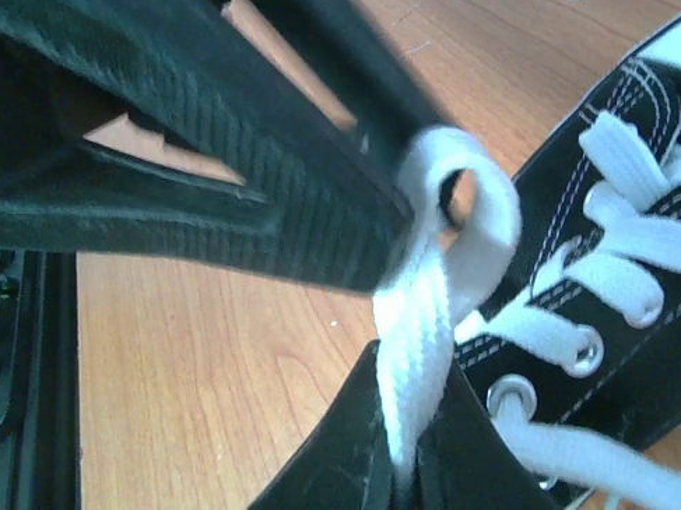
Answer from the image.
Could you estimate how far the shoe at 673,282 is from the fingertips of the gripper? 5.7 cm
